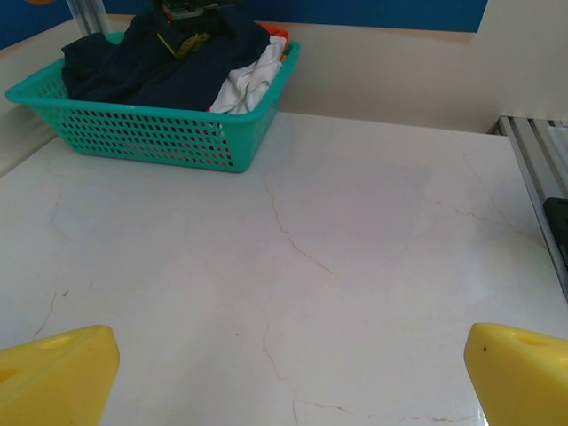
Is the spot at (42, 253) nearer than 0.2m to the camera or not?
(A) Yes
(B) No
(B) No
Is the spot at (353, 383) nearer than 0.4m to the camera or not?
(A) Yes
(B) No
(A) Yes
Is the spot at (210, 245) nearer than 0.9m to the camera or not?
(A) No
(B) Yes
(B) Yes
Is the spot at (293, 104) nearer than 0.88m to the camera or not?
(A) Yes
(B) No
(A) Yes
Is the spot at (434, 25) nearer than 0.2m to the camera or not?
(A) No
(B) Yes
(A) No
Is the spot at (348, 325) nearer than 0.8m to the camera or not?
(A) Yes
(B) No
(A) Yes
